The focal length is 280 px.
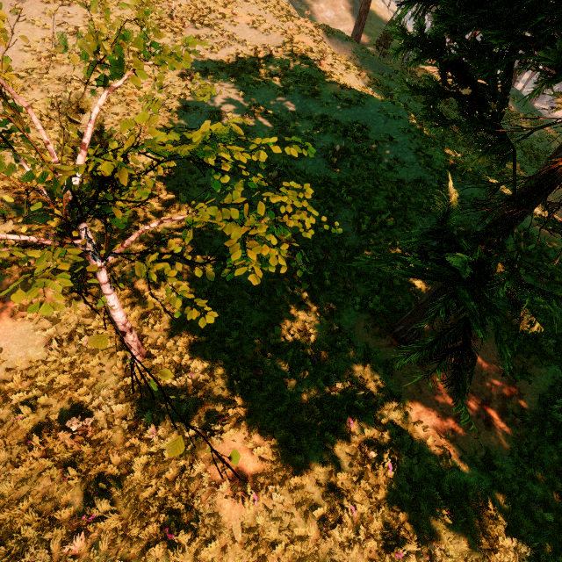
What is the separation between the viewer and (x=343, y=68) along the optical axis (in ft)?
54.5

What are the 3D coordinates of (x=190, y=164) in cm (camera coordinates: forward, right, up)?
(1178, -377, 488)

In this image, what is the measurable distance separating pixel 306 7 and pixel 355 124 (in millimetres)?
30492

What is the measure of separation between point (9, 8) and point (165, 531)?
23.6m

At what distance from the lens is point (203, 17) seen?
52.7 feet

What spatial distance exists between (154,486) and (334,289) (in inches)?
256

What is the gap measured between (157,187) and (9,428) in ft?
27.2

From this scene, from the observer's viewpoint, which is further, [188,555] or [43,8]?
[43,8]

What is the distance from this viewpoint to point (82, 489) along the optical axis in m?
5.37

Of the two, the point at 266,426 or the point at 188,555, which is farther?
the point at 266,426

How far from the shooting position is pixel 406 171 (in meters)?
12.0

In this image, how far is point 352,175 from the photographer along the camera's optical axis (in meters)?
11.6

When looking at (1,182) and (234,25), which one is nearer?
(1,182)

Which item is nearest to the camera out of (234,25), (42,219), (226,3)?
(42,219)

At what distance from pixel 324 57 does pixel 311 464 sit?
18953mm

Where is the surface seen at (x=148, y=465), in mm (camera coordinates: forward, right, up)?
(5617, -2642, -3695)

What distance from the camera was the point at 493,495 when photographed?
5758mm

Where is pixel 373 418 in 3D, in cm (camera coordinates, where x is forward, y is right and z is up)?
(652, 215, -319)

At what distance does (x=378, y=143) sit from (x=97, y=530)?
14.9 metres

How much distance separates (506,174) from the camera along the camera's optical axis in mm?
18766

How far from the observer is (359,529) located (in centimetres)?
531

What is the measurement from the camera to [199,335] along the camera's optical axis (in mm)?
7645

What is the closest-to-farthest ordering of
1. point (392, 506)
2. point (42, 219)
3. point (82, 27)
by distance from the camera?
point (392, 506)
point (42, 219)
point (82, 27)
